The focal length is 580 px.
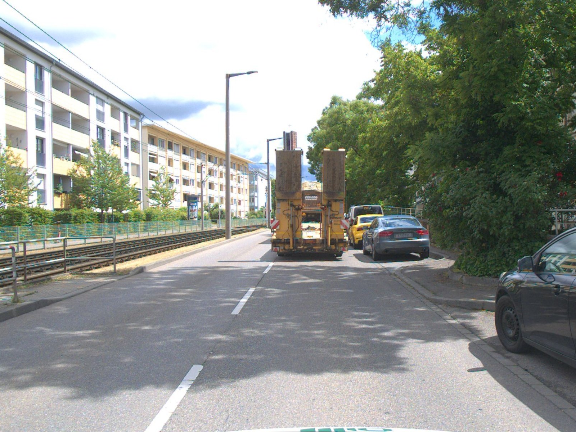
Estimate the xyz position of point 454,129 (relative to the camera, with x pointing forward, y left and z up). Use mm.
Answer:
(11730, -3408, 1688)

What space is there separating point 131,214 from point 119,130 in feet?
36.9

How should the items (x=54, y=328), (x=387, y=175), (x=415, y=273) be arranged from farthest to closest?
(x=387, y=175), (x=415, y=273), (x=54, y=328)

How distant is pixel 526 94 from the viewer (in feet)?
32.7

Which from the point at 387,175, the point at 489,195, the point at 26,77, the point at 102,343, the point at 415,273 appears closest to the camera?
the point at 102,343

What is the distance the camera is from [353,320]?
27.6 feet

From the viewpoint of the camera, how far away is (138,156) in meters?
71.1

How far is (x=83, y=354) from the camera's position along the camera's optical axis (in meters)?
6.35

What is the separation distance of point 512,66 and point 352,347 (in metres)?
6.08

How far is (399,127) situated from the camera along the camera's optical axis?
32217 millimetres

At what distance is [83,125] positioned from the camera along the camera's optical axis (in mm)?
56368

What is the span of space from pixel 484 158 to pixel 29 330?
8.61 m

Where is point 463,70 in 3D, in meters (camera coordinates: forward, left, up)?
(12.57, -3.86, 3.06)

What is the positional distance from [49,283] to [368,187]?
29189 mm

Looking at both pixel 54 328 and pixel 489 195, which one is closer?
pixel 54 328

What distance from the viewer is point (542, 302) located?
221 inches

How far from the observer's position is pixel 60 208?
49463mm

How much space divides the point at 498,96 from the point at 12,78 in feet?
132

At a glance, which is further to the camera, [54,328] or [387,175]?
[387,175]

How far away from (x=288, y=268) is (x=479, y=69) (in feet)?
25.2

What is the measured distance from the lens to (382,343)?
683 centimetres

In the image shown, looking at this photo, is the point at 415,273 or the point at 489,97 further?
the point at 415,273

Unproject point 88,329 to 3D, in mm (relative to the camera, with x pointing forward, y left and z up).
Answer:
(7775, 2609, -1426)
